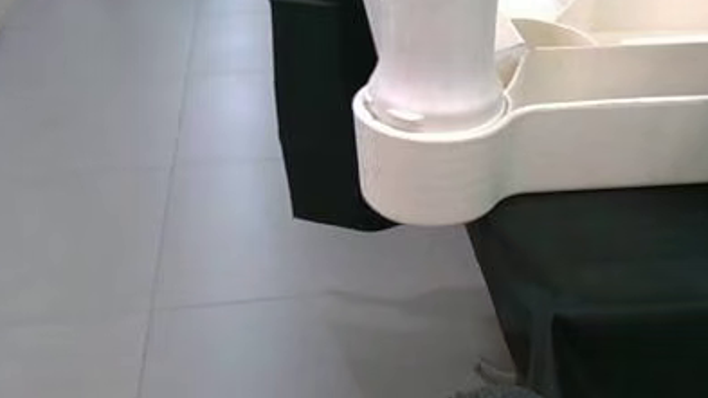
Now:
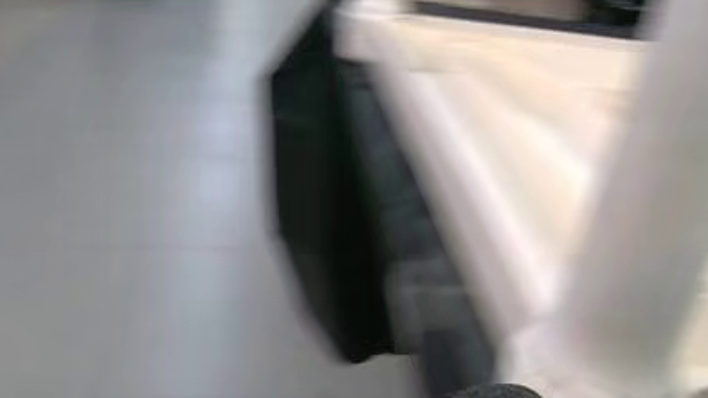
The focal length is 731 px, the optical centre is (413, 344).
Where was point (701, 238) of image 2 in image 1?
moved
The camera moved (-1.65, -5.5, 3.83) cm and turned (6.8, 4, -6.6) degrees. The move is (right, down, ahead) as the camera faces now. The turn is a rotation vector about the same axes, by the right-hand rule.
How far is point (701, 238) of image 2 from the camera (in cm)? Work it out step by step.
Match in image 1: it moved, so can't triangulate
Estimated depth ≈ 19.5 cm
